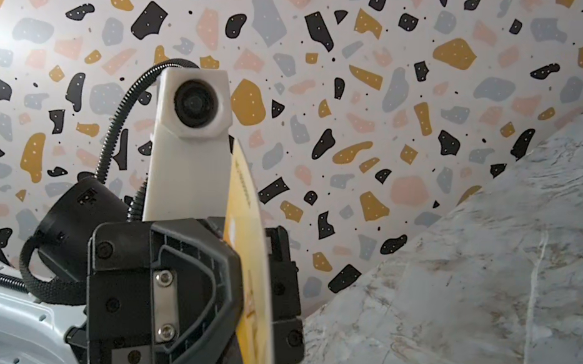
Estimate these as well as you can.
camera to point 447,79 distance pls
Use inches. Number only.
26
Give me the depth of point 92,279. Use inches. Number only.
7
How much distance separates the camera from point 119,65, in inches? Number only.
25
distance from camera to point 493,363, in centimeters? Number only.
40
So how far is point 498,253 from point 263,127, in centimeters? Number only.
36
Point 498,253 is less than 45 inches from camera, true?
yes
